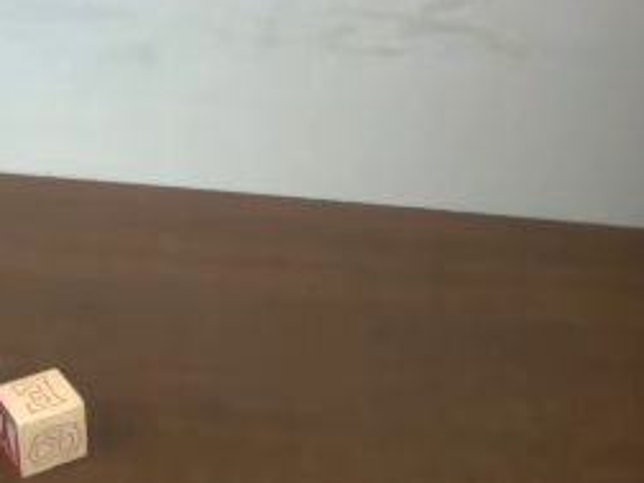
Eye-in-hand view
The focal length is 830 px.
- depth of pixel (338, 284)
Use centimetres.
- about 52.3 cm
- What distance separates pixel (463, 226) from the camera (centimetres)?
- about 63.0 cm
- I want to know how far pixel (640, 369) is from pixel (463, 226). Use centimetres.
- about 18.1 cm
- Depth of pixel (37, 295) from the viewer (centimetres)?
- about 46.4 cm
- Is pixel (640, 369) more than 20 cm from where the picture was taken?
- yes
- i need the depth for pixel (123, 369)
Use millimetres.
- about 413 mm
